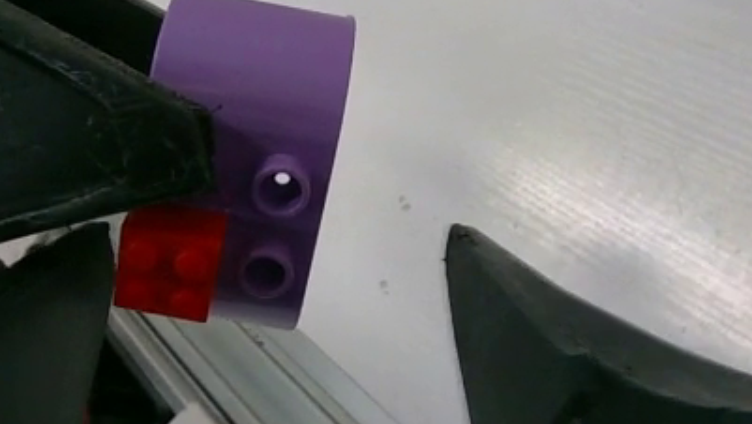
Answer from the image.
Q1. sideways move needed to align with the small red brick (metres)?
A1. For the small red brick: 0.014 meters to the left.

